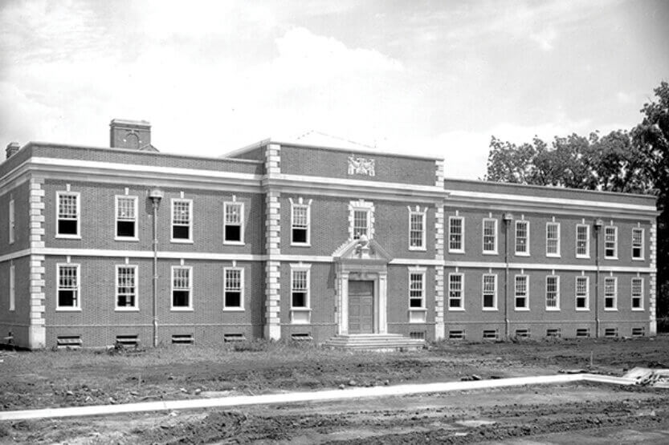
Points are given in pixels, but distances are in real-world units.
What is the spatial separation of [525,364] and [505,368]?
5.87 ft

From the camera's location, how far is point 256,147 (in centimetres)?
3981

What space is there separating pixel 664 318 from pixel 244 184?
35.3m

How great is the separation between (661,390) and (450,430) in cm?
988

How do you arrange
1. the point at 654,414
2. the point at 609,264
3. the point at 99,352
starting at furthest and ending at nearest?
the point at 609,264, the point at 99,352, the point at 654,414

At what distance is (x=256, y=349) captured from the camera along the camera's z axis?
114 ft

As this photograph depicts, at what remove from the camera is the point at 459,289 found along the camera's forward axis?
45312 millimetres

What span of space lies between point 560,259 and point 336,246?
1514 centimetres

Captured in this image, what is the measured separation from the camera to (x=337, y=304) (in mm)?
39938

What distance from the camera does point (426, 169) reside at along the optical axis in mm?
42656

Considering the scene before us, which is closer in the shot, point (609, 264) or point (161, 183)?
point (161, 183)

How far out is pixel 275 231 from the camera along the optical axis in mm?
38750

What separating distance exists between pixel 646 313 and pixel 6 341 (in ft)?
119

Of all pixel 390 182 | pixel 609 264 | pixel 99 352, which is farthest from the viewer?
pixel 609 264

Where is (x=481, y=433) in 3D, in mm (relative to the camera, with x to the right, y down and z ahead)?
(2744, 3943, 16156)

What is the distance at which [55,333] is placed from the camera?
3472 cm

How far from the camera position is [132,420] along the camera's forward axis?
57.0 ft

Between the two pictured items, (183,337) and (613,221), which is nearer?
(183,337)

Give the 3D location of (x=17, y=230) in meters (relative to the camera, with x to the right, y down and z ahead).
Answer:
(-13.61, 0.34, 37.12)

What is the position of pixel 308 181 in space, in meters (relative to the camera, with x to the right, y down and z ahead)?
(-1.16, -1.85, 39.12)

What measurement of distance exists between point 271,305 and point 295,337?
1864mm

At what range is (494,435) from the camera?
1599cm
